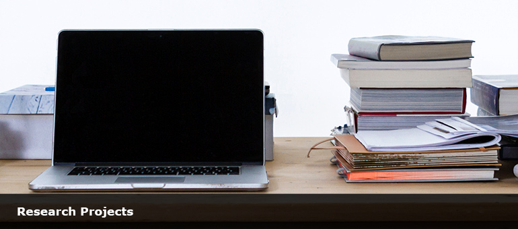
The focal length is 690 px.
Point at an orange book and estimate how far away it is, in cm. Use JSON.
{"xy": [415, 174], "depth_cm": 110.3}
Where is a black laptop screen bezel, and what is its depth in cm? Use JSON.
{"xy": [183, 40], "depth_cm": 117.9}
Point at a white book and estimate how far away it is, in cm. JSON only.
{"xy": [429, 137], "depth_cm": 114.0}
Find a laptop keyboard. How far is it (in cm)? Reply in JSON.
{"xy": [157, 170], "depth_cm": 112.8}
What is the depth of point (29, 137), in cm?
123.4
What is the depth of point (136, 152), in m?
1.166
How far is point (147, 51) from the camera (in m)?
1.179
